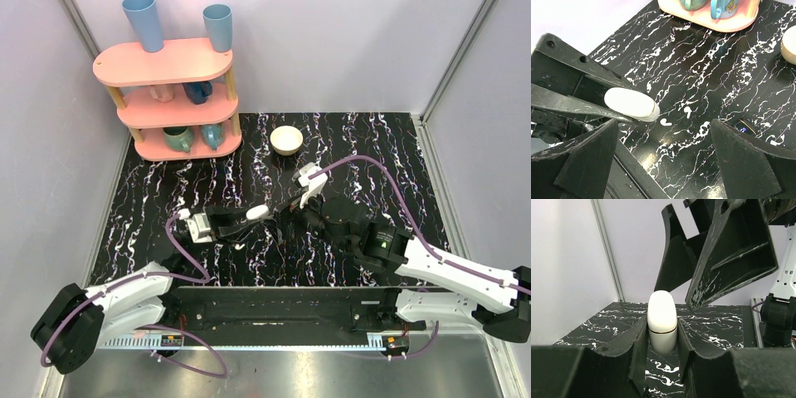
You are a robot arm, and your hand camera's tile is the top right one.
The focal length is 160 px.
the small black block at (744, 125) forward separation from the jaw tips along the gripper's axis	4.8 inches.
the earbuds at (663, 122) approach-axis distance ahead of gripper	6.7 inches.
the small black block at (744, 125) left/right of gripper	Right.
